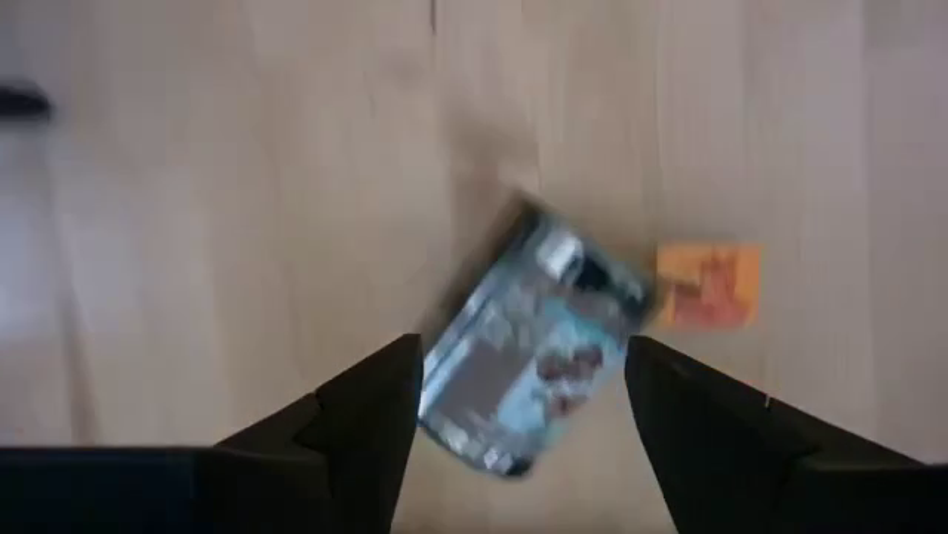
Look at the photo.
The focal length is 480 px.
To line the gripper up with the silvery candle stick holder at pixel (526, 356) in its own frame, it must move 4.4cm down.
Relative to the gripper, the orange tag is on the right.
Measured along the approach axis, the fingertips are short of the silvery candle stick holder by 7.6cm.
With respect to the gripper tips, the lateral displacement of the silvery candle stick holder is 0.9cm to the right.
